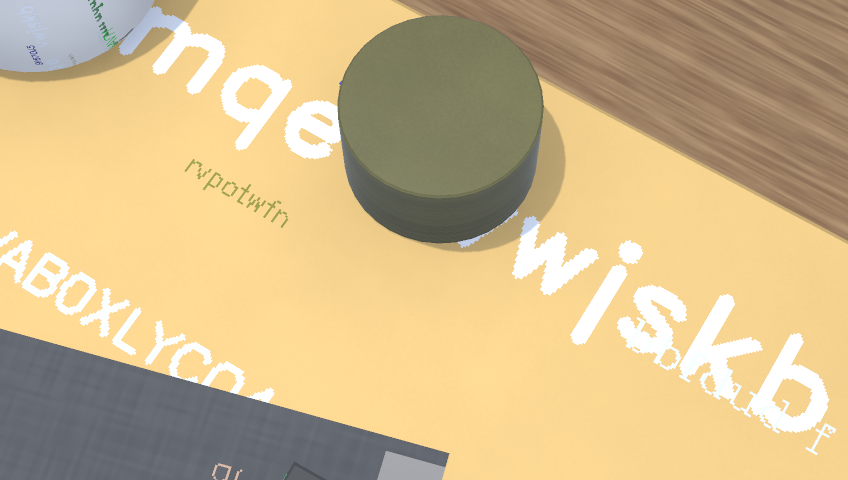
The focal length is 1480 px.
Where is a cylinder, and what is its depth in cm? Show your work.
Location: (440, 128)
Edge pixels: (440, 15), (440, 242)
Apparent size = 242 - 15 = 227 px
Physical size ≈ 6.5 cm
Distance = focal length * physical size / apparent size = 1480 * 6.5 / 227 = 42.4 cm
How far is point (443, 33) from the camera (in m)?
0.421
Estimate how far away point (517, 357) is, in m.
0.418
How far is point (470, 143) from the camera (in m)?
0.408
